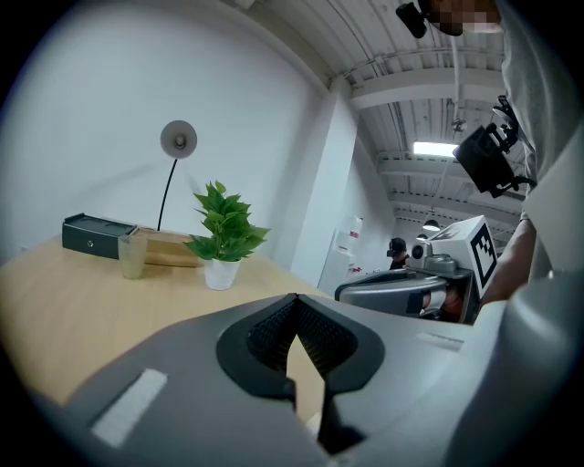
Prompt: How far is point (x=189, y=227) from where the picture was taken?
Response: Approx. 74.8 cm

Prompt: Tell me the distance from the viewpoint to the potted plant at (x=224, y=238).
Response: Approx. 34.5 cm

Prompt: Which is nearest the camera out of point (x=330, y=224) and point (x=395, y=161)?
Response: Point (x=330, y=224)

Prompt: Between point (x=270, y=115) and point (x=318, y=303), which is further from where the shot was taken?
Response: Point (x=270, y=115)

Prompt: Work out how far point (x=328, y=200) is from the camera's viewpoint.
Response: Approx. 128.7 cm

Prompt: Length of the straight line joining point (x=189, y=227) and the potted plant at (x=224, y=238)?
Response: Approx. 62.8 cm

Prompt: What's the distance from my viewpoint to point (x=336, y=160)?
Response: Approx. 125.5 cm

